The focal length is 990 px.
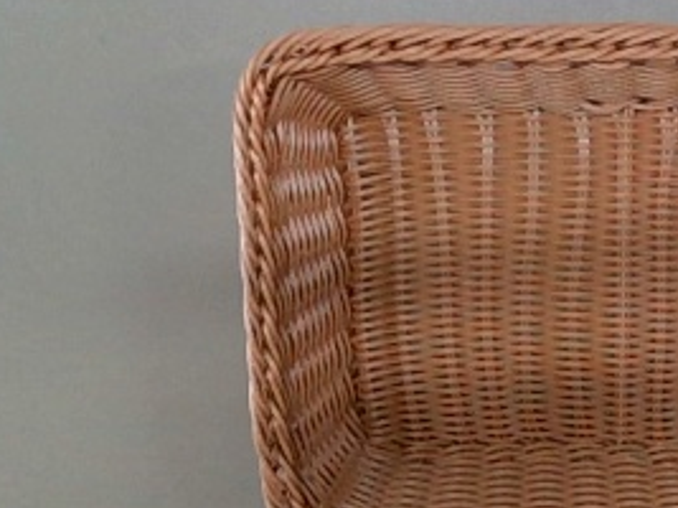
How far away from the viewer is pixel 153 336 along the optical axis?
52.9 cm

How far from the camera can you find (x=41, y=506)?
56.0cm

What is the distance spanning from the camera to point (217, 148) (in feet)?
1.651

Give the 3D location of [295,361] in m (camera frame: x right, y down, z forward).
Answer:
(-0.018, 0.049, 0.461)

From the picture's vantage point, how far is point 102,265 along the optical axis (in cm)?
52.6

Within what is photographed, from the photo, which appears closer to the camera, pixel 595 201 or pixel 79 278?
pixel 595 201

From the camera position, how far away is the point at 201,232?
1.682 feet

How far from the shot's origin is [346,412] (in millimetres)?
502

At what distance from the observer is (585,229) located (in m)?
0.469

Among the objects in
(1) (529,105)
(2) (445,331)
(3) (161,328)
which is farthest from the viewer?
(3) (161,328)

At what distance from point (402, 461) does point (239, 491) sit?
0.092 meters

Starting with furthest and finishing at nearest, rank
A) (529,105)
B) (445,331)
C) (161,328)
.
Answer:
(161,328) > (445,331) > (529,105)

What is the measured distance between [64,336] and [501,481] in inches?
9.34

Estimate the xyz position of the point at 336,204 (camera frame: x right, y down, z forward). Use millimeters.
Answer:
(0, -24, 483)

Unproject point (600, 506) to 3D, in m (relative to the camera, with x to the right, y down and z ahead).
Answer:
(0.124, 0.120, 0.455)

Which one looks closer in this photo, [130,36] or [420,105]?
[420,105]

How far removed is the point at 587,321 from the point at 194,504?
0.231 meters

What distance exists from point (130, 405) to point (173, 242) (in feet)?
0.298

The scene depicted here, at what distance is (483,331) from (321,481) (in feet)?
0.351

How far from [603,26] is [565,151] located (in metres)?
0.080

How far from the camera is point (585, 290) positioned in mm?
475

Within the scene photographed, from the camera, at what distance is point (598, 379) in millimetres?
482

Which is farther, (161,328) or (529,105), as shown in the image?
(161,328)
